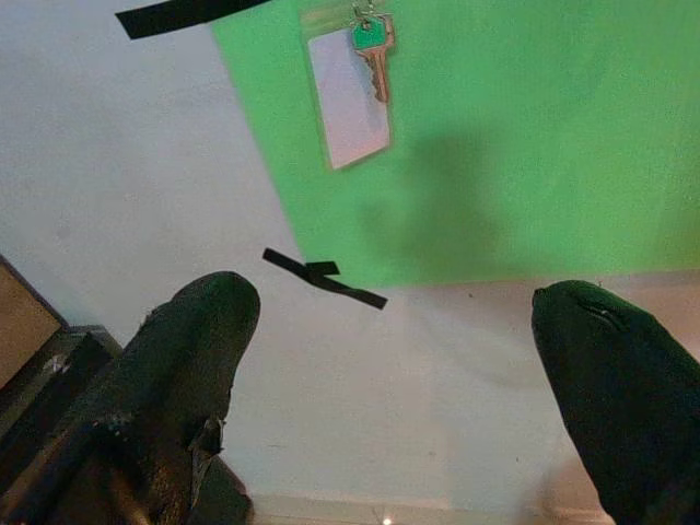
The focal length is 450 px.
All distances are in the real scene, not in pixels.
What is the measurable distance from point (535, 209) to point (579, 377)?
0.276m

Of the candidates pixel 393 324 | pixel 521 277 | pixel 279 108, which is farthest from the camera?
pixel 393 324

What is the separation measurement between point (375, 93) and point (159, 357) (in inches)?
9.61

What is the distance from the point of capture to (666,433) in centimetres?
6.2

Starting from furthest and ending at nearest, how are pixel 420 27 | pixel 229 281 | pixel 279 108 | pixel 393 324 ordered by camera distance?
pixel 393 324, pixel 279 108, pixel 420 27, pixel 229 281

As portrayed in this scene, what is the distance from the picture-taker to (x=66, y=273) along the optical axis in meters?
0.491

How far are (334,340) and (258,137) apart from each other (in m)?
0.243

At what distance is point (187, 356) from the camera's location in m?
0.069

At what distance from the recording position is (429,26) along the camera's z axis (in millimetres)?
264

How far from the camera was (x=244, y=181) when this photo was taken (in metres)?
0.363

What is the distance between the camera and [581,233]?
0.339 meters

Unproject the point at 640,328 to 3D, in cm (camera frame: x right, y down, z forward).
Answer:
(4.7, 1.1, 7.3)

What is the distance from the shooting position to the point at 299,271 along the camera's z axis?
0.425 meters

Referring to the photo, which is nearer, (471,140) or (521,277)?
(471,140)

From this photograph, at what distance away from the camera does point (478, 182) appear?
0.326m

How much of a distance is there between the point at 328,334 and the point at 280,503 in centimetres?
50.5

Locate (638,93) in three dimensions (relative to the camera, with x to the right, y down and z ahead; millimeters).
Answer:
(174, -104, 267)

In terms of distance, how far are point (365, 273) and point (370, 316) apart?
0.060 m

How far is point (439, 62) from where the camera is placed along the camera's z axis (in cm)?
27.6

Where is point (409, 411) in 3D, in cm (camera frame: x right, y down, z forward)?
(7.2, 19.0, 56.7)

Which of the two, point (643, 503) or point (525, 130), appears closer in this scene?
point (643, 503)

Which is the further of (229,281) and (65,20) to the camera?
(65,20)

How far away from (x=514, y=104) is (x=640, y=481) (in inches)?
10.45
